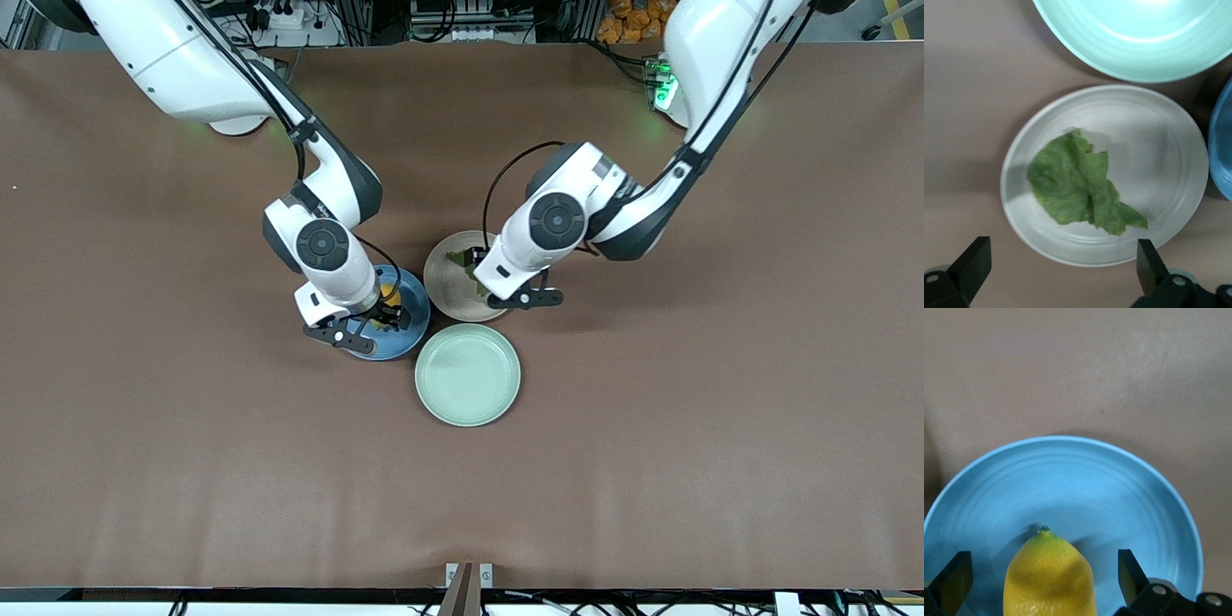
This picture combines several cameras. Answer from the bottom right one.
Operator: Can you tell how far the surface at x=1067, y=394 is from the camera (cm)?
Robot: I'd say 17.5cm.
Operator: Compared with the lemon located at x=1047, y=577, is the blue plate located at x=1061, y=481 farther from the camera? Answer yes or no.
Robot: Yes
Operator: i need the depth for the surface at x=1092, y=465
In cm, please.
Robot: Looks like 16.8cm.
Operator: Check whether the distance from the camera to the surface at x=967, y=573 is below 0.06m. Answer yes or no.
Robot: No
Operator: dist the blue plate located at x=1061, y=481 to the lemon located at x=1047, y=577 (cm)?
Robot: The distance is about 6.2cm.
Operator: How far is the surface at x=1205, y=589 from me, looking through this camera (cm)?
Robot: Approximately 20.7cm.
